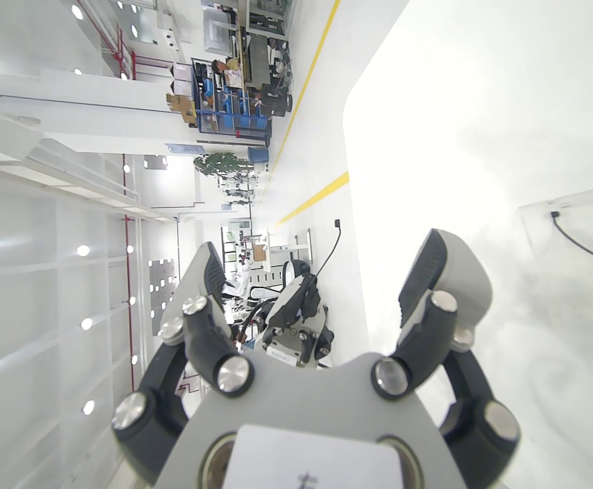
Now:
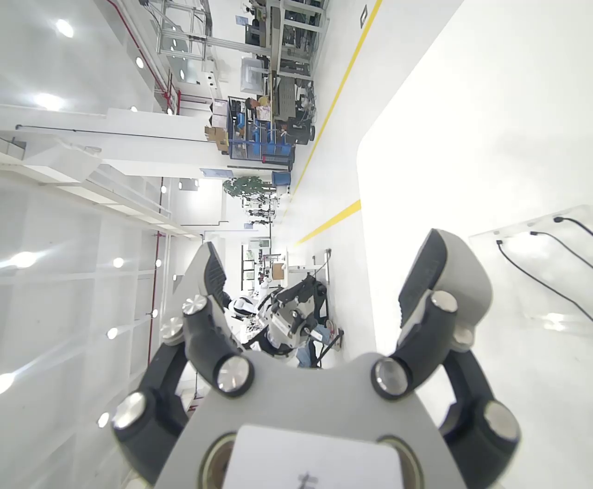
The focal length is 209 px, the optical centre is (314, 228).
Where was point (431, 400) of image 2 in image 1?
[431, 400]
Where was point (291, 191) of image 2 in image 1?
[269, 168]
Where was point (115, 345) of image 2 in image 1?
[91, 335]
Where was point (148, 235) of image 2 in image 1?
[114, 220]
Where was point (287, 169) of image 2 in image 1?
[264, 144]
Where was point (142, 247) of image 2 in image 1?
[109, 233]
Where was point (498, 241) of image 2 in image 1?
[554, 213]
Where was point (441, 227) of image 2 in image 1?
[457, 197]
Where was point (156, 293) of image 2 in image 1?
[132, 281]
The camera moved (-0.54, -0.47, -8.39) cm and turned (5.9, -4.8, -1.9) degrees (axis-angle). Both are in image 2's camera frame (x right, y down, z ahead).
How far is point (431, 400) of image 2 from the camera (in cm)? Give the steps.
In image 1: (431, 400)
Lens distortion: small
Without the rotation = (431, 400) rotated by (-5.9, 4.8, 1.9) degrees = (462, 456)
Disparity in y = 456 - 400 = 56 px
Pixels from centre = 456 - 228 = 228 px
Depth = (focal length * move down - pixels from centre * move ahead) / disparity = (209 * (-0.47) - 228 * (-8.39)) / 56 = (-98.23 - (-1912.92)) / 56 = 1814.69 / 56 = 32.4 cm
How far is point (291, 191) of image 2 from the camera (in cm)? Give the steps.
In image 1: (269, 168)
Lens distortion: small
Without the rotation = (269, 168) rotated by (-5.9, 4.8, 1.9) degrees = (289, 190)
Disparity in x = 289 - 291 = -2 px, too small to triangulate
Depth: about 564.8 cm
